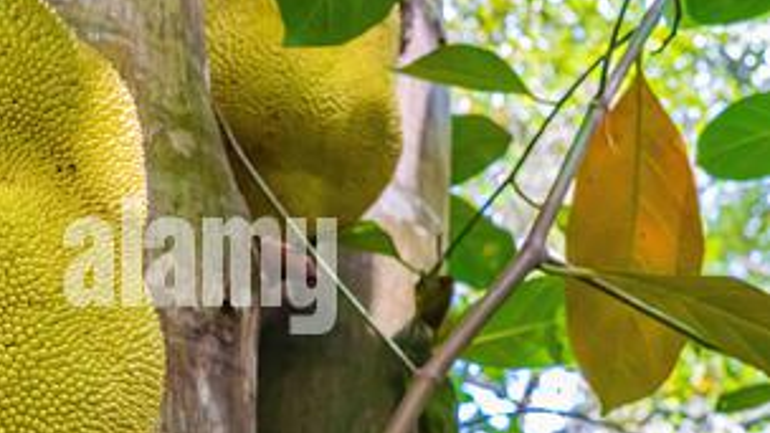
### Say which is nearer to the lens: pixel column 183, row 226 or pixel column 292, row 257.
pixel column 183, row 226

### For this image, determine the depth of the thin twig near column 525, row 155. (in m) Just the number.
1.30

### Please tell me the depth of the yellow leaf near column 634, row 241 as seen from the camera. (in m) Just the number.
1.36

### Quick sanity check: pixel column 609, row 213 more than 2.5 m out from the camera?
No.

